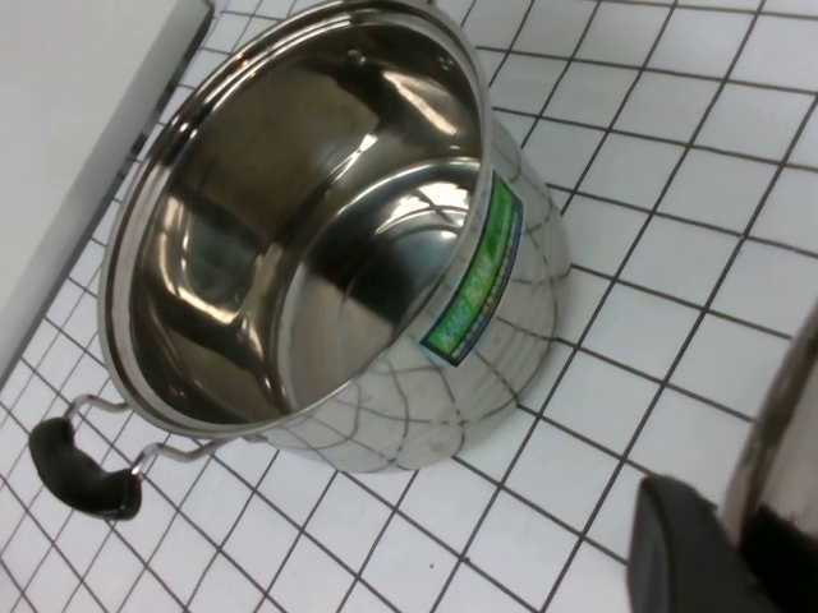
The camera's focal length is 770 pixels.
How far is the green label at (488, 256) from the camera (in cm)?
34.4
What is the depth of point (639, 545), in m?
0.113
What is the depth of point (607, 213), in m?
0.422
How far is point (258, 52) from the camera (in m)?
0.408
